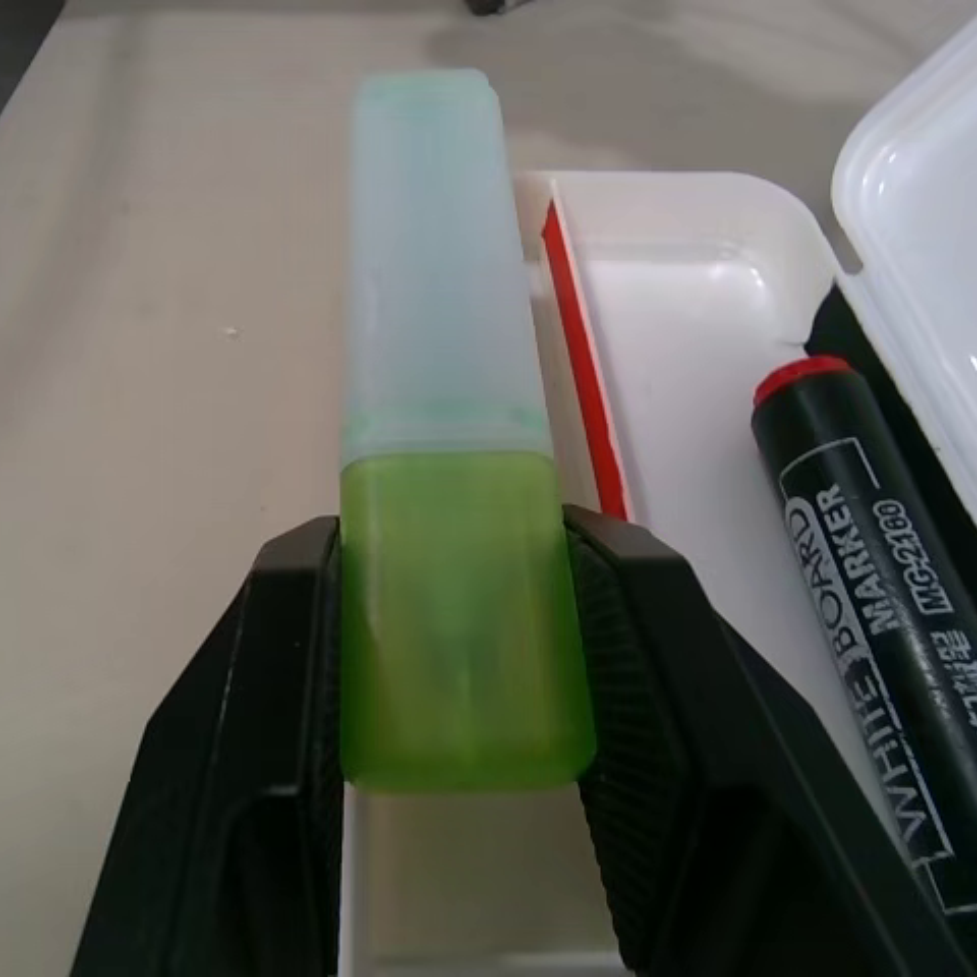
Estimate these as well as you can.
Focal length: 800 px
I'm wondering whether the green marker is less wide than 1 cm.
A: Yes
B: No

B: No

